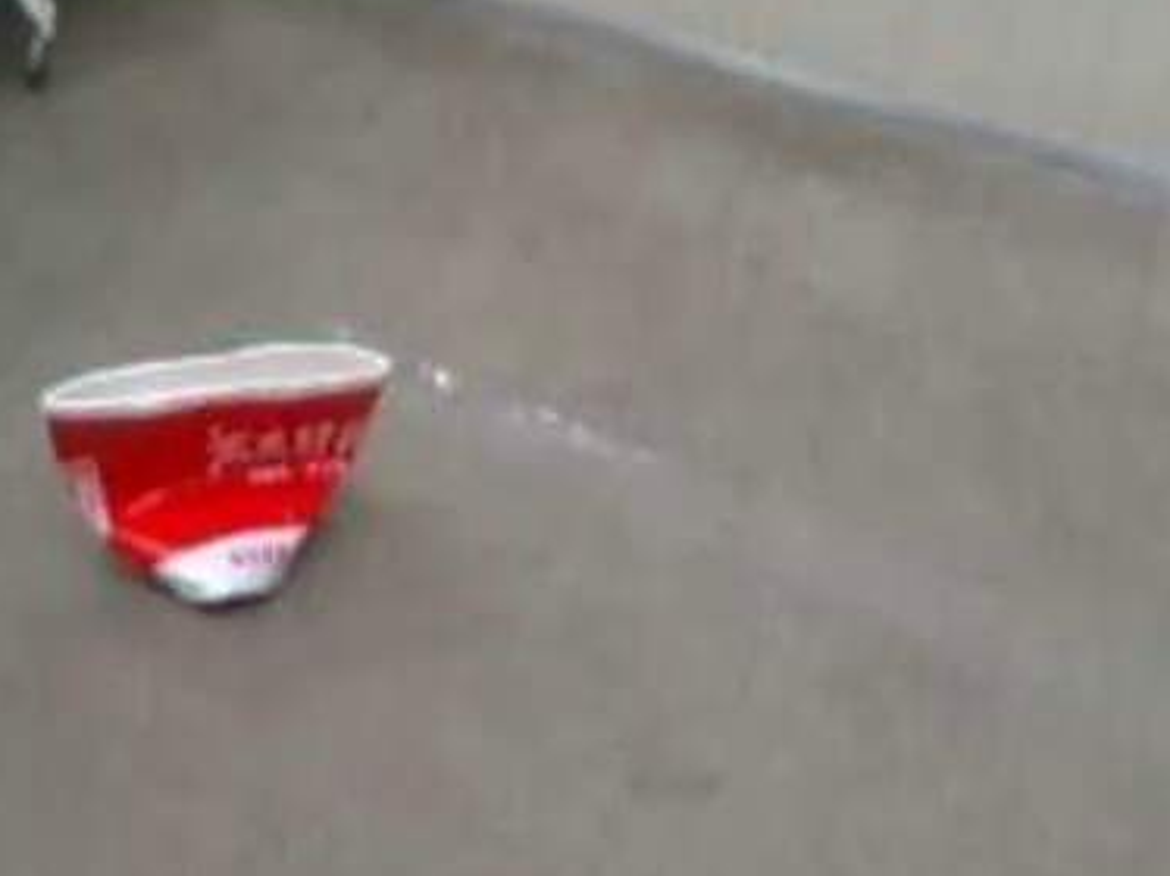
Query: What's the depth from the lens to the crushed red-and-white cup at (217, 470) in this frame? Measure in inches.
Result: Approximately 28 in.
